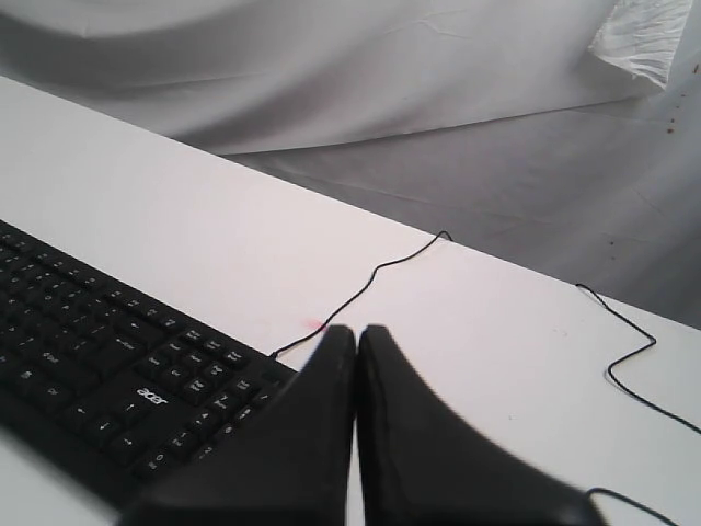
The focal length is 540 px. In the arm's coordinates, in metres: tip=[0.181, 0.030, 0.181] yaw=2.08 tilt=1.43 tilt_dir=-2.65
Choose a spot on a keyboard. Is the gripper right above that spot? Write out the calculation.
Keyboard: pixel (99, 351)
Going straight down, the gripper lands: below the picture
Error right in the picture: about -0.142 m
Error up in the picture: about 0.205 m
Picture right, in the arm's axes = (cos(yaw), sin(yaw)) = (cos(2.08), sin(2.08)) = (-0.487, 0.873)
Picture up, in the arm's axes = (-sin(yaw), cos(yaw)) = (-0.873, -0.487)
Move = error right * picture right + error up * picture up = -0.142 * (-0.487, 0.873) + 0.205 * (-0.873, -0.487) = (-0.110, -0.224) m
Goal = tip + move = (0.181, 0.030) + (-0.110, -0.224) = (0.071, -0.194) m
Length of the move = sqrt((-0.110)^2 + (-0.224)^2) = 0.250 m
Lined up (within 0.02 m)? 0.250 >= 0.02, so no
